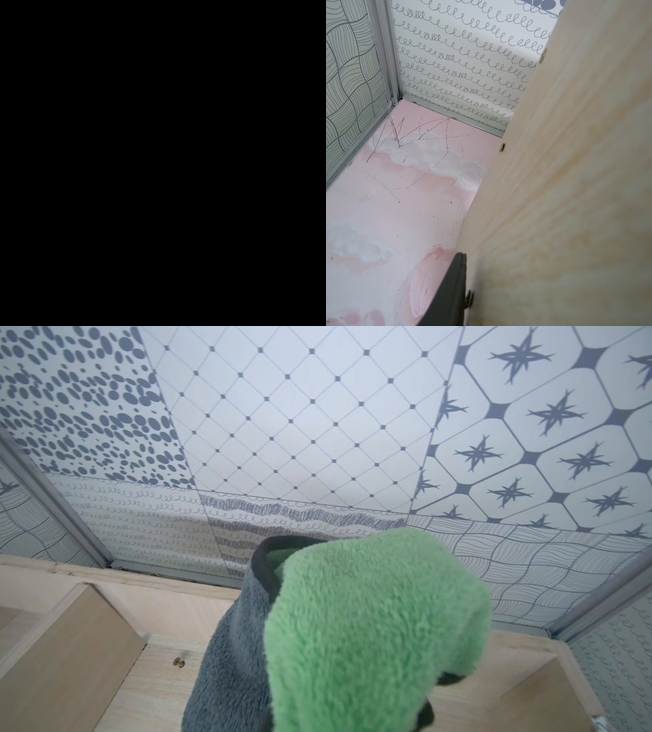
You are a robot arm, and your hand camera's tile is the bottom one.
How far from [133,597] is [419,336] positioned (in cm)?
40.6

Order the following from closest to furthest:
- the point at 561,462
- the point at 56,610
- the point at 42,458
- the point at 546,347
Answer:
the point at 56,610 → the point at 546,347 → the point at 561,462 → the point at 42,458

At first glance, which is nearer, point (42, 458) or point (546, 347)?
point (546, 347)

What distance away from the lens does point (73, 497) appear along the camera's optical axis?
568 mm

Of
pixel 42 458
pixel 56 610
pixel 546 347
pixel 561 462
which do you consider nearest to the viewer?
pixel 56 610

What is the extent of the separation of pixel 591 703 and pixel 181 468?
1.920ft

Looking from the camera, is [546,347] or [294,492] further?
[294,492]

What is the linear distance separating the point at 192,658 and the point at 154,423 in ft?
1.220

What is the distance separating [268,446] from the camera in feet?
1.328

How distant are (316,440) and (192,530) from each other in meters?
0.388

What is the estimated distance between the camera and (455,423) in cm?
34.3

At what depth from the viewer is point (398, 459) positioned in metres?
0.383

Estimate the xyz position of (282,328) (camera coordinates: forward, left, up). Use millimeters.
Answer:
(301, 57, 240)

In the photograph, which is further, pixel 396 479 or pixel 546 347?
pixel 396 479

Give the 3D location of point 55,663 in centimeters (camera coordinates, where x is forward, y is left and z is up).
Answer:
(18.8, 21.9, -10.2)

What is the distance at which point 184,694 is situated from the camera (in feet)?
0.819

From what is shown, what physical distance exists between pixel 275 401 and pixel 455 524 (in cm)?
36.2

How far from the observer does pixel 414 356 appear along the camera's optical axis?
30.1 centimetres

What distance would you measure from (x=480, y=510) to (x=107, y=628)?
1.720ft

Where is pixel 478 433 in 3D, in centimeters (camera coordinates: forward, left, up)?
(34.5, -21.4, 12.7)

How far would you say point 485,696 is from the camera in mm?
238

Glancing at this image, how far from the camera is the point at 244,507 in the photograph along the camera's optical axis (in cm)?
49.6

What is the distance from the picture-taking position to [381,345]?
30.0 centimetres
